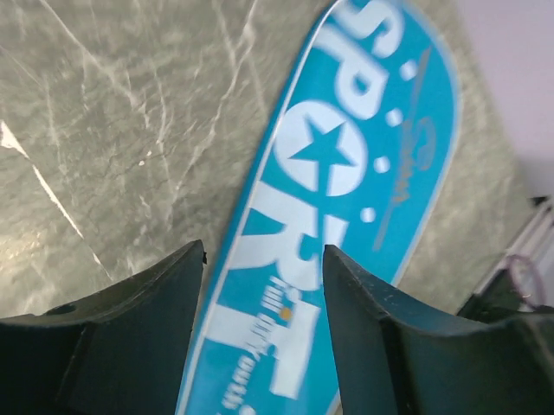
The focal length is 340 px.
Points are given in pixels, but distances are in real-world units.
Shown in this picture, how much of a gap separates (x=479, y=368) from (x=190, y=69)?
12.77 inches

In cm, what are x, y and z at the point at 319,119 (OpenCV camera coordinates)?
(4.5, -9.2, 34.6)

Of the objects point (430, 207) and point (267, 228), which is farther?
point (430, 207)

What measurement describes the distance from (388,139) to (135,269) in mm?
298

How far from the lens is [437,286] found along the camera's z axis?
1.470ft

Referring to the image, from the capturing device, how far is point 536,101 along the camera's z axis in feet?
1.767

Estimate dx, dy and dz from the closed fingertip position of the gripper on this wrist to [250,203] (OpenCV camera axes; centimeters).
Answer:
(-1.7, -2.3, 15.6)

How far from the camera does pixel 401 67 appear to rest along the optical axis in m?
0.412

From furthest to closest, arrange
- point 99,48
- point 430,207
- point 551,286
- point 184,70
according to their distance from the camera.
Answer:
1. point 551,286
2. point 430,207
3. point 184,70
4. point 99,48

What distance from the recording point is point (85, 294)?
25.7 cm

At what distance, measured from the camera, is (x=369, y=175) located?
369 millimetres

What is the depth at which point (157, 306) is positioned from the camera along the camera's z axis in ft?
0.308

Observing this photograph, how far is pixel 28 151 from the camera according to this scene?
247mm

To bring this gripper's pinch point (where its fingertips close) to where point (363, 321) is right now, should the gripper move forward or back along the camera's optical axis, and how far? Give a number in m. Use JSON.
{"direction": "back", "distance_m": 0.068}

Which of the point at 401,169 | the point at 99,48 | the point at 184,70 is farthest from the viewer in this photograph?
the point at 401,169

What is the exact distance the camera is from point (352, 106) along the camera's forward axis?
0.368 m

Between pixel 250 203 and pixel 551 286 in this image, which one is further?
pixel 551 286

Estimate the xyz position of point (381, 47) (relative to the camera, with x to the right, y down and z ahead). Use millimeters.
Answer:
(125, -193, 399)

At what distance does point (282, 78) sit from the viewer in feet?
1.172

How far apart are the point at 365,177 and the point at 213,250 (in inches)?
7.07

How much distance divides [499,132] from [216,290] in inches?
20.88

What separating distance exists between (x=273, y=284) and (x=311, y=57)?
0.765 ft

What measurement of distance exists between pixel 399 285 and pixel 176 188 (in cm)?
28.9

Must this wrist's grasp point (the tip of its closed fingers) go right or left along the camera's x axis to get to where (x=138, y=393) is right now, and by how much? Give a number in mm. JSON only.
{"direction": "left", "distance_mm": 28}

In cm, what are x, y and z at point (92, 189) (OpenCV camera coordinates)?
(-14.4, -1.6, 26.5)

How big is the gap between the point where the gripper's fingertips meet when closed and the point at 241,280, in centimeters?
15.1

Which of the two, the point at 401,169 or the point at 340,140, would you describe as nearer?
the point at 340,140
